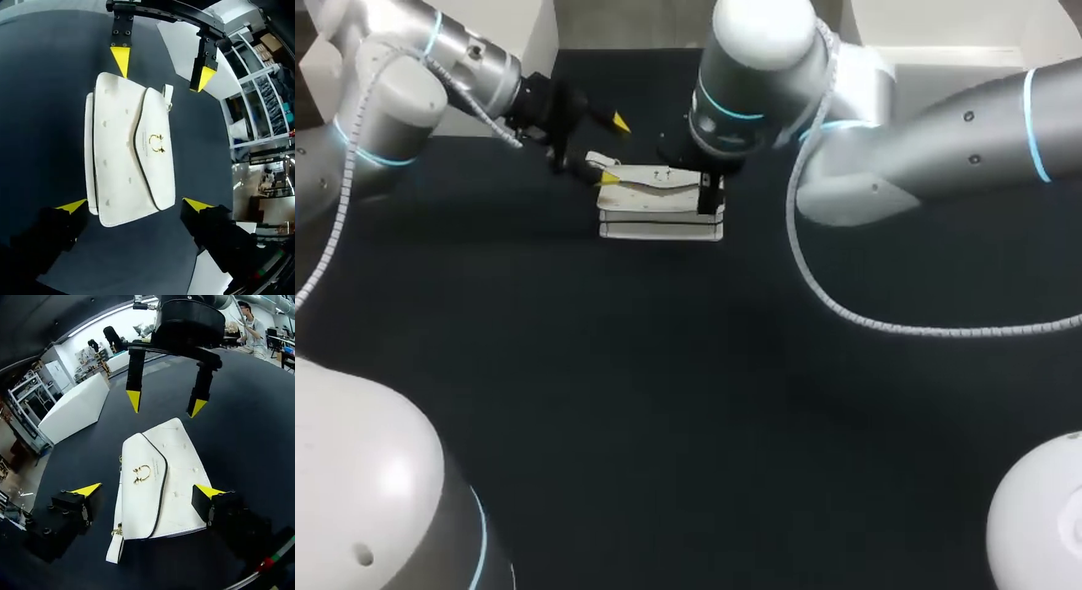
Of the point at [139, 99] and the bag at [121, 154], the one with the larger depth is the point at [139, 99].
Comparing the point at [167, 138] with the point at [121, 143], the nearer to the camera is the point at [121, 143].
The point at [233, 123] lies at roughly 82.7 inches from the camera.
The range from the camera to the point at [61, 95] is 6.6 inches.
